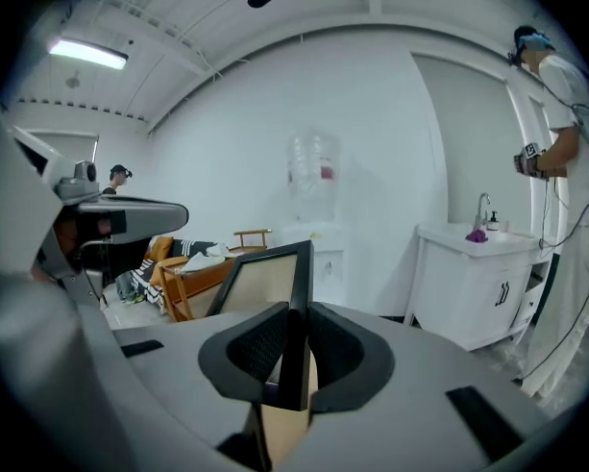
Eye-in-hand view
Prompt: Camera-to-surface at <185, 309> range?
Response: Depth: 54.8 cm.

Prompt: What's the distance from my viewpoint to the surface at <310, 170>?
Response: The camera is 64.4 cm from the surface at <310, 170>.

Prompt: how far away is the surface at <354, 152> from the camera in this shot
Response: Approximately 86.2 cm.

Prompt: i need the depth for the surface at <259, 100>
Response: Depth: 102.3 cm.

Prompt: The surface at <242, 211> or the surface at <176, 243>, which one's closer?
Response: The surface at <242, 211>.

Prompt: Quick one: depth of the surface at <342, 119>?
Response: Depth: 83.9 cm.

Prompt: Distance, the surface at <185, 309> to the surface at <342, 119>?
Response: My estimate is 147.9 cm.

